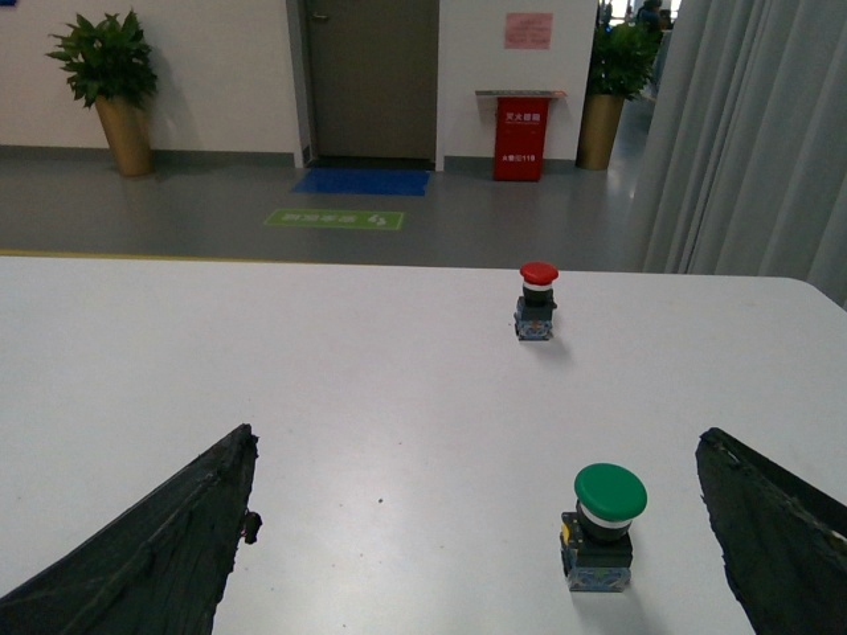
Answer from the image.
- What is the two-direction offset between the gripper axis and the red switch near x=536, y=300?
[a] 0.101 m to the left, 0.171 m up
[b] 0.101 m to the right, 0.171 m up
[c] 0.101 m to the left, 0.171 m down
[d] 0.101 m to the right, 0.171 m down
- d
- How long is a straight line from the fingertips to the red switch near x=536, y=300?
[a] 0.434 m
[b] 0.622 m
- a
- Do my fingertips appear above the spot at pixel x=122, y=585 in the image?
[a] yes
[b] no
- a
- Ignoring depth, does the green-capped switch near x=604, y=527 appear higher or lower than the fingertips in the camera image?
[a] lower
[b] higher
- a
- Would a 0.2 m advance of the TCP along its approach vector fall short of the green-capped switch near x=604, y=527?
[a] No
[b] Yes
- a
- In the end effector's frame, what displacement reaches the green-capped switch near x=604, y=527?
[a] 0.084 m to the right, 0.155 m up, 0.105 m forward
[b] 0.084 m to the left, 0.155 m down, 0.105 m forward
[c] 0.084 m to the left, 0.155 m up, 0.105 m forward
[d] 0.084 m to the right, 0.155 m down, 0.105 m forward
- d
